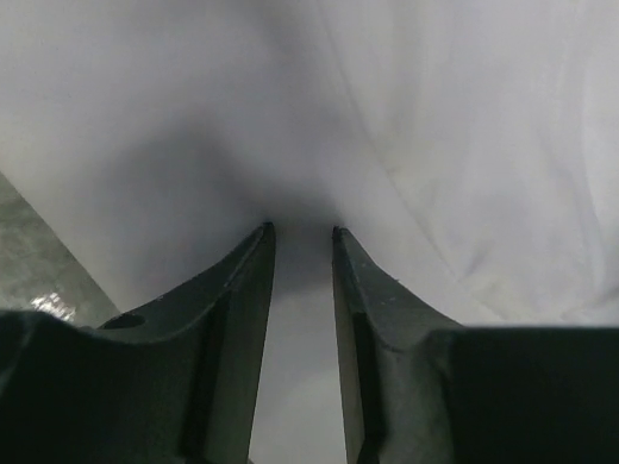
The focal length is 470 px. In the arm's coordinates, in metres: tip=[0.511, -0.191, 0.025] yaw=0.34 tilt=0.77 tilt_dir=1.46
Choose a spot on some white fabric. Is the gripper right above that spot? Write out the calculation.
White fabric: at (183, 68)
Where the gripper would land: (288, 226)
Offset right in the picture ≈ -0.032 m
Offset up in the picture ≈ 0.053 m
Picture right, in the arm's axes = (cos(yaw), sin(yaw)) = (cos(0.34), sin(0.34)) = (0.943, 0.333)
Picture up, in the arm's axes = (-sin(yaw), cos(yaw)) = (-0.333, 0.943)
Move = offset right × picture right + offset up × picture up = -0.032 × (0.943, 0.333) + 0.053 × (-0.333, 0.943) = (-0.048, 0.039) m
Goal = tip + move = (0.511, -0.191) + (-0.048, 0.039) = (0.463, -0.152) m
Length of the move = √((-0.048)² + 0.039²) = 0.062 m
Lined up (within 0.02 m)? 0.062 ≥ 0.02, so no
